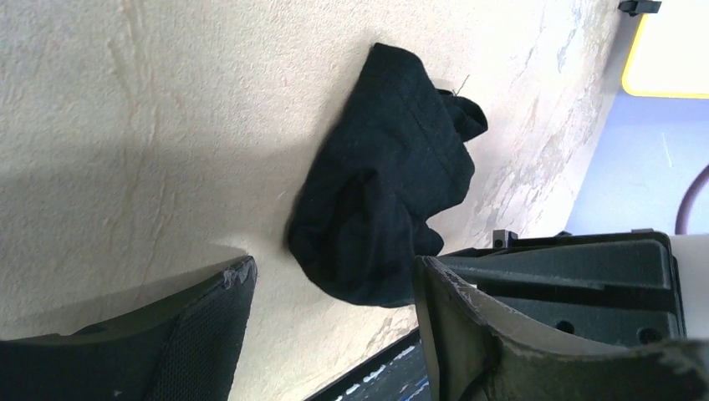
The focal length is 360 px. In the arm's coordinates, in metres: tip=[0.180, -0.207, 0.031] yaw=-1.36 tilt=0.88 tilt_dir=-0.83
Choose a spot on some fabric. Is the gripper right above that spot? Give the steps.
Fabric: at (392, 169)
Where the gripper would land: (339, 263)
Offset right in the picture ~ 0.045 m
Offset up in the picture ~ 0.028 m
Picture right, in the arm's axes = (cos(yaw), sin(yaw)) = (cos(-1.36), sin(-1.36)) = (0.209, -0.978)
Picture up, in the arm's axes = (-sin(yaw), cos(yaw)) = (0.978, 0.209)
Move = offset right * picture right + offset up * picture up = 0.045 * (0.209, -0.978) + 0.028 * (0.978, 0.209) = (0.037, -0.038) m
Goal = tip + move = (0.180, -0.207) + (0.037, -0.038) = (0.217, -0.245) m
Distance to move = sqrt(0.037**2 + (-0.038)**2) = 0.053 m
Lined up (within 0.02 m)? 0.053 >= 0.02, so no
